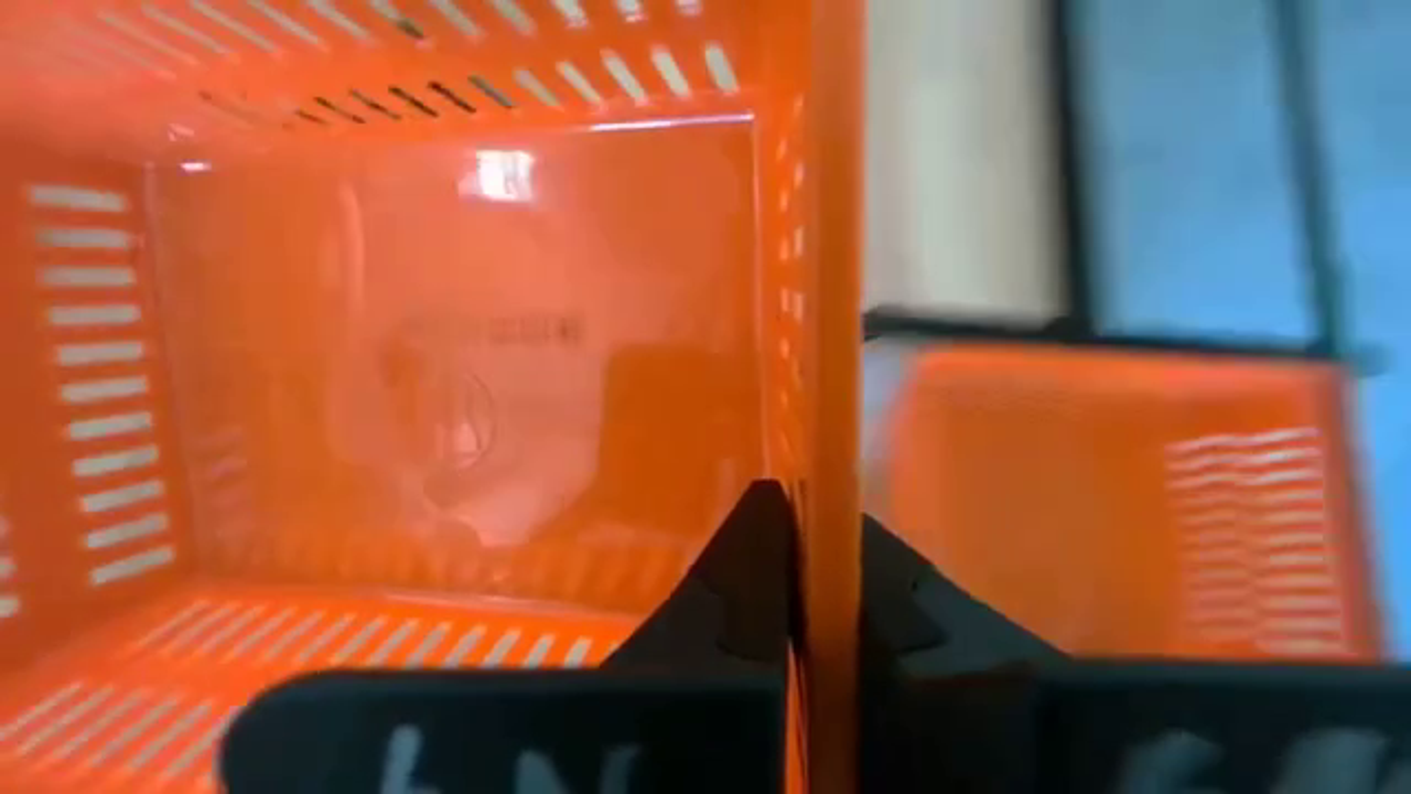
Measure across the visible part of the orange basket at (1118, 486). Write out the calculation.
True size ≈ 14.7 cm
Edges: (886, 493), (1353, 510)
Size in pixels = sqrt((1353 - 886)^2 + (510 - 493)^2) = 467 px
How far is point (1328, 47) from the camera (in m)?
1.342
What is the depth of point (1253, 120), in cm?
131.5
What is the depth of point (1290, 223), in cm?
131.1
